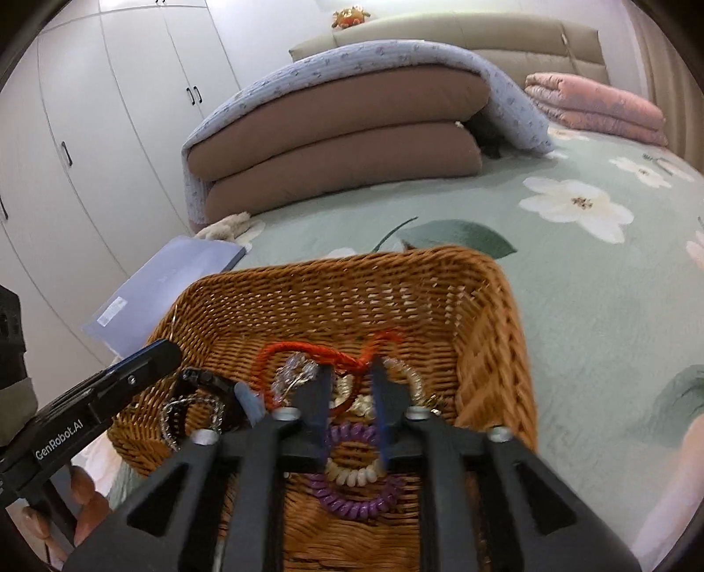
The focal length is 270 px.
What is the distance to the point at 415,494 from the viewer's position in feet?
0.372

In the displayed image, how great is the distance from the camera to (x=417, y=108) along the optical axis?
0.371 meters

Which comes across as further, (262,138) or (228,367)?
(262,138)

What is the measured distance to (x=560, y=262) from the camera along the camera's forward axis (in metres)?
0.210

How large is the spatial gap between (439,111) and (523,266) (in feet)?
1.063

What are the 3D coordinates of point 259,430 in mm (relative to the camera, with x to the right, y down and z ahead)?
(-27, 40, 69)

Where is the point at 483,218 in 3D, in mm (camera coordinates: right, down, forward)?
(166, -93, 302)

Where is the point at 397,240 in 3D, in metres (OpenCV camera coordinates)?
(0.056, -0.062, 0.315)

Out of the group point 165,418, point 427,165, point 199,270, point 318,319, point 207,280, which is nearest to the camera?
point 165,418

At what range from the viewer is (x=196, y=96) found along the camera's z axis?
42.23 inches

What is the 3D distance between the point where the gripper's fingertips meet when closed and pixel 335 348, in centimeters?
7.9

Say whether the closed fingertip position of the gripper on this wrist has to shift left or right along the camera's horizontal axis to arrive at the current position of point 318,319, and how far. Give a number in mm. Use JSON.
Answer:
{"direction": "left", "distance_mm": 27}

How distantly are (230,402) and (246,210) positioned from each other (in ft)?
1.562

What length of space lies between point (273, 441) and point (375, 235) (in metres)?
0.304

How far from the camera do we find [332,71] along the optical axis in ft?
1.159

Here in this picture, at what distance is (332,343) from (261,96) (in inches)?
18.51

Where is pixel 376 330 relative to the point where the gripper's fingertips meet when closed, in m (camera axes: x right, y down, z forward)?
(0.019, -0.008, 0.074)

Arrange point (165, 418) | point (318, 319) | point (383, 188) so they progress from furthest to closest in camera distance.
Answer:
point (383, 188), point (318, 319), point (165, 418)

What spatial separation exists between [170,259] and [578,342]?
0.552 m

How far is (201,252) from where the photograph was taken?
39.9 centimetres

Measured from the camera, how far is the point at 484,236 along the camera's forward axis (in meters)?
0.275

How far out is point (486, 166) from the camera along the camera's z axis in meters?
0.431

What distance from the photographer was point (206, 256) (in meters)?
0.392

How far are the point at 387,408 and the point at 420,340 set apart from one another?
0.363ft

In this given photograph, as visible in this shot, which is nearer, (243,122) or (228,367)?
(228,367)

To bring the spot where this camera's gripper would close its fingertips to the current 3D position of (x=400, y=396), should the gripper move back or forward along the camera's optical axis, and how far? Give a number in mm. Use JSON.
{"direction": "back", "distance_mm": 38}
